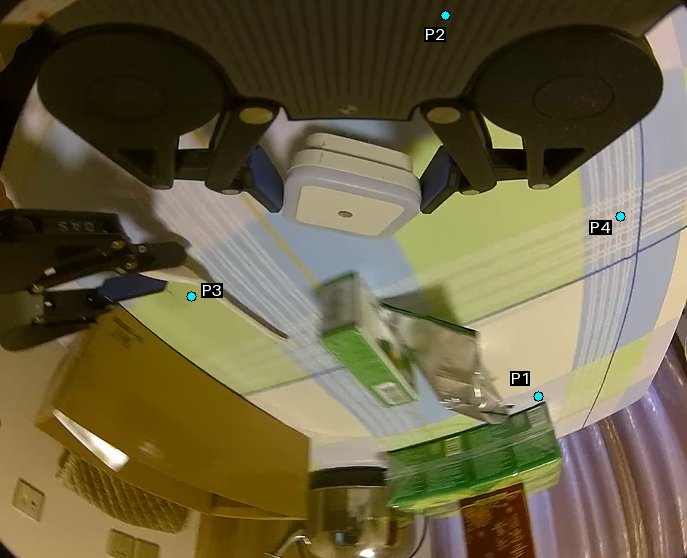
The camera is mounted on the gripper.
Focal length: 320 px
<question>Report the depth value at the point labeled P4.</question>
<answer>Approximately 0.20 metres.</answer>
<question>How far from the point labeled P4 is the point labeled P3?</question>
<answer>Somewhere around 0.38 metres.</answer>
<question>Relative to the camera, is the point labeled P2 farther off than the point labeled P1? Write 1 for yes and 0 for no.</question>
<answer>0</answer>
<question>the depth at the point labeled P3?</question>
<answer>The depth is 0.24 metres.</answer>
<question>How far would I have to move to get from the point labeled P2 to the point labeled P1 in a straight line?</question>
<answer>Just about 0.48 metres.</answer>
